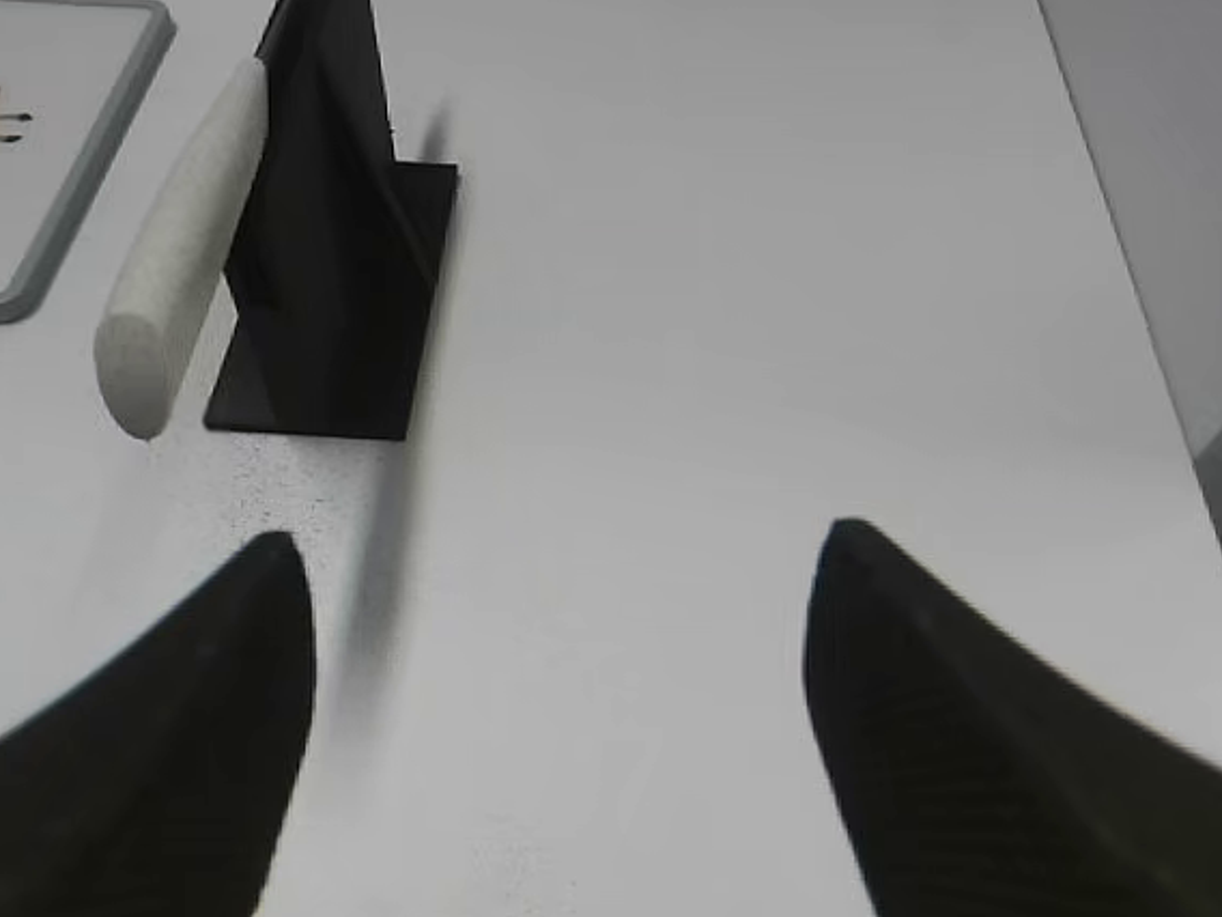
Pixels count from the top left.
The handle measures 2cm across.
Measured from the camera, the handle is 26cm away.
